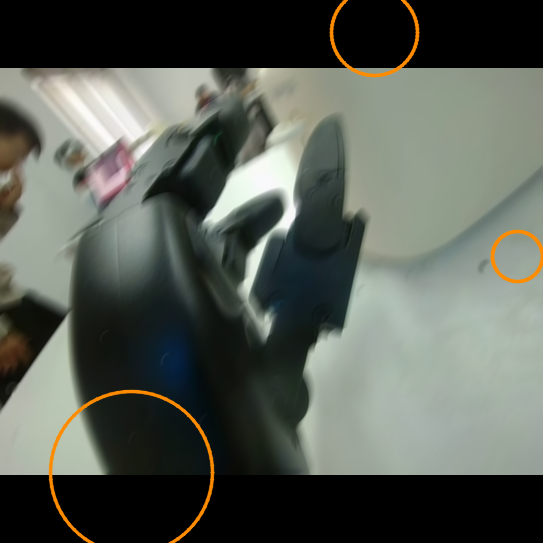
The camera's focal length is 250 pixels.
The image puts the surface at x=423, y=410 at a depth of 128 mm.
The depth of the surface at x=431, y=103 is 133 mm.
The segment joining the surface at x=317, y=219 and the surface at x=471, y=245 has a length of 163 mm.
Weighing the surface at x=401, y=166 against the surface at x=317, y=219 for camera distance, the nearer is the surface at x=317, y=219.
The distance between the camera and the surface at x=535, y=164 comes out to 167 mm.
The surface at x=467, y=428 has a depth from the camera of 113 mm.
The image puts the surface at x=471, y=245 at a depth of 176 mm.
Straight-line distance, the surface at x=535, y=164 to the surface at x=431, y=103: 105 mm.
